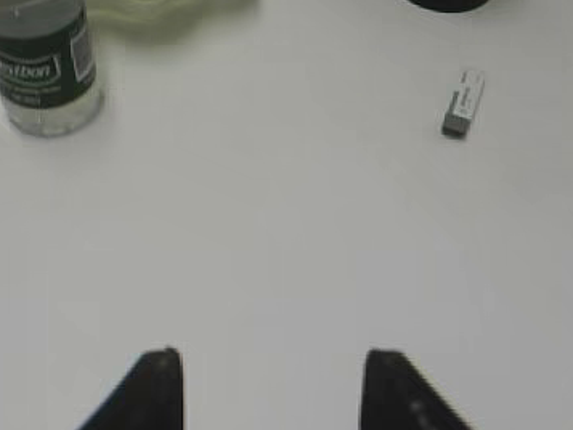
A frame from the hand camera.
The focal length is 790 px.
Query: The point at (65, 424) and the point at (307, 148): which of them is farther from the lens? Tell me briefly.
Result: It would be the point at (307, 148).
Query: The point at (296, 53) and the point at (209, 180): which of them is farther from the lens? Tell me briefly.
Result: It would be the point at (296, 53).
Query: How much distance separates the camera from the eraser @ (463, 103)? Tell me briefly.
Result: The depth is 52.0 cm.
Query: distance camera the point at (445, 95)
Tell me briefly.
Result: Around 54.2 cm.
